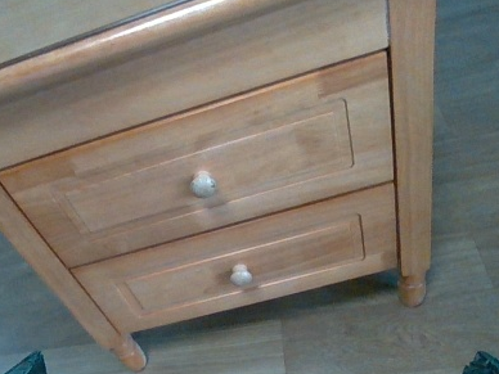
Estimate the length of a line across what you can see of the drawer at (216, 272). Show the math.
Real size ≈ 36.4 cm
Opposite edges: (100, 304), (394, 224)
Size in pixels = √((394 - 100)² + (304 - 224)²) = 305 px
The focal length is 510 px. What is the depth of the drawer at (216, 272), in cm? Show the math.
Distance = focal length × real size / size in pixels = 510 × 36.4 / 305 = 60.9 cm
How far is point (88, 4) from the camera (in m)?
0.446
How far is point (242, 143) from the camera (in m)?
0.478
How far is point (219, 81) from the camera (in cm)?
43.2
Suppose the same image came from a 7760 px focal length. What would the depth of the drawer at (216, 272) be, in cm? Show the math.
Distance = focal length × real size / size in pixels = 7760 × 36.4 / 305 = 926.1 cm
